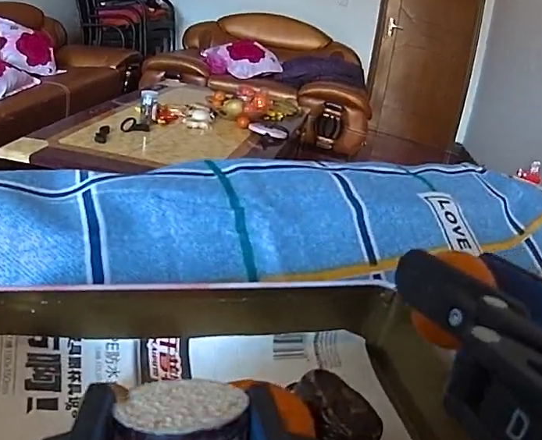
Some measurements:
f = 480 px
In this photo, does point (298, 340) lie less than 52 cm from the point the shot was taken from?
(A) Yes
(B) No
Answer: A
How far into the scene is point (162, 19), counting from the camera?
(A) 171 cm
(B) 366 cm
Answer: B
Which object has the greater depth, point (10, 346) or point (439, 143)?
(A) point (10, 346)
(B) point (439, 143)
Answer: B
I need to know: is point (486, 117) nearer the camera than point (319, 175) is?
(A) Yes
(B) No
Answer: B
